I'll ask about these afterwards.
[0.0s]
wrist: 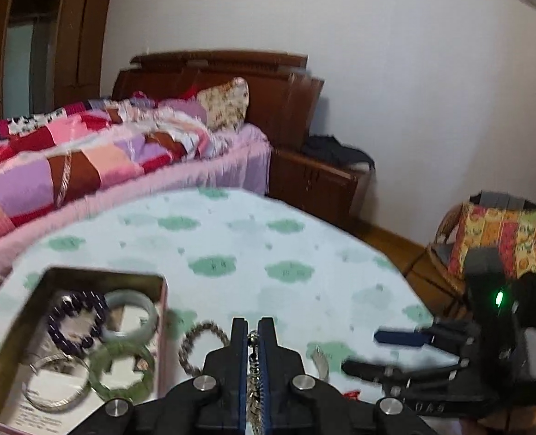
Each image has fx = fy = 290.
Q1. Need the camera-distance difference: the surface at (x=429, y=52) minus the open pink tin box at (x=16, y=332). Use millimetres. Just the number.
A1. 1130

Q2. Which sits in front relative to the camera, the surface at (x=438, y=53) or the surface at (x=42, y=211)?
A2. surface at (x=42, y=211)

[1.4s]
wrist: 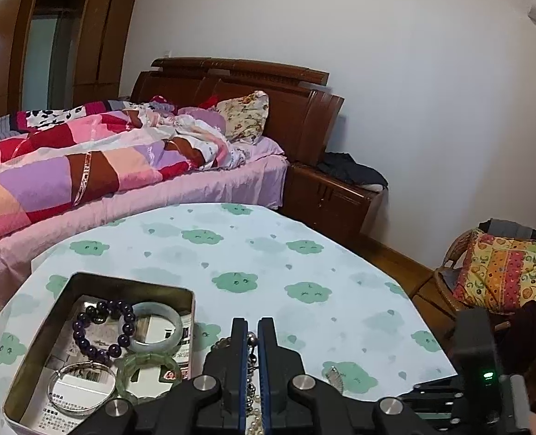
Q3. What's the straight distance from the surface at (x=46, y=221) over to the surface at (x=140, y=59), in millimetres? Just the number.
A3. 2807

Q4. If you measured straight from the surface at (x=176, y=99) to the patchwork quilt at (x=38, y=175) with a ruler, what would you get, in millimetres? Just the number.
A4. 1729

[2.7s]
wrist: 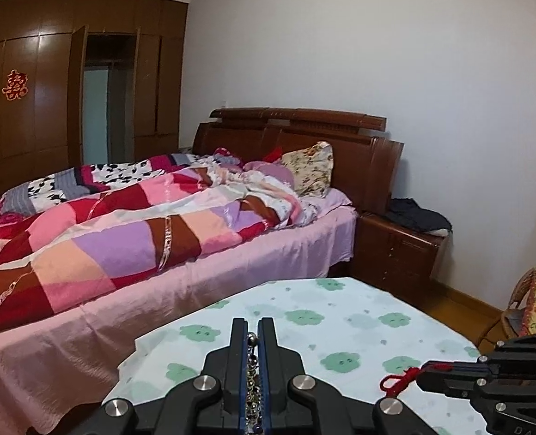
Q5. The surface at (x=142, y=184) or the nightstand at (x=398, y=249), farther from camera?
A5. nightstand at (x=398, y=249)

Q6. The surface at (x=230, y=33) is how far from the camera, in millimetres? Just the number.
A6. 2527

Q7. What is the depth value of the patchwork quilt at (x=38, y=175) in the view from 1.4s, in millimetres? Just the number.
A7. 637

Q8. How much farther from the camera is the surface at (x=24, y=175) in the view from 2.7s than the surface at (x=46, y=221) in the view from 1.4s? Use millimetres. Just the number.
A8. 1444

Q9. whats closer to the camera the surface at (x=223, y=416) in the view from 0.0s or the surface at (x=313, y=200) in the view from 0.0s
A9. surface at (x=223, y=416) in the view from 0.0s

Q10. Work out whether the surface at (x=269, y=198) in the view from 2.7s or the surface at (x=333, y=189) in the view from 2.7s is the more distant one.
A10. surface at (x=333, y=189) in the view from 2.7s

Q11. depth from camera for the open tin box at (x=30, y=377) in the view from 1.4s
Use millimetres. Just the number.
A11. 149

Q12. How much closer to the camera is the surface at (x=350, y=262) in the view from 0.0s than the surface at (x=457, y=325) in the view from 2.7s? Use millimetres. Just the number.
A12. 909

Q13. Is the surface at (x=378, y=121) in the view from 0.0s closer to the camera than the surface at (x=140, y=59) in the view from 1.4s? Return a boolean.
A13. True

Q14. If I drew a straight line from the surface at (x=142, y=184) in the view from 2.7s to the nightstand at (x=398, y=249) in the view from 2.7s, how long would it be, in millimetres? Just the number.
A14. 1351

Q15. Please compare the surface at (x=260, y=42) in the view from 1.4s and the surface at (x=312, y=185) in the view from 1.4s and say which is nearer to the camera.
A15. surface at (x=312, y=185) in the view from 1.4s

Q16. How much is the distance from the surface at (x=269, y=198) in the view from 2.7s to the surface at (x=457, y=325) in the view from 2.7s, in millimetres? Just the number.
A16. 1340

